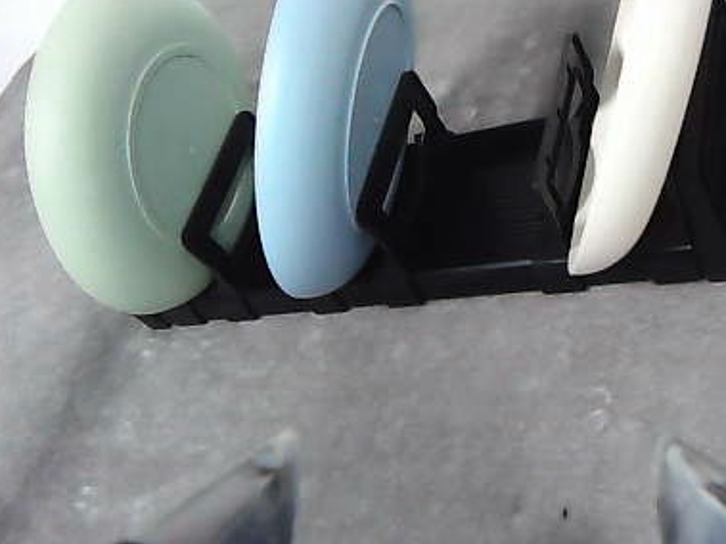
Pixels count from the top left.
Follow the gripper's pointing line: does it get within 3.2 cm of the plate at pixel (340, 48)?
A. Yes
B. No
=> B.
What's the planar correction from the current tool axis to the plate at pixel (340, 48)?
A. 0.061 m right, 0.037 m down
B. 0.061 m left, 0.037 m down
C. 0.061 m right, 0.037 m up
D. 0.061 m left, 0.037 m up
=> D.
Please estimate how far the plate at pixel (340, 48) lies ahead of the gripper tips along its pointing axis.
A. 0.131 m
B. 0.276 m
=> B.
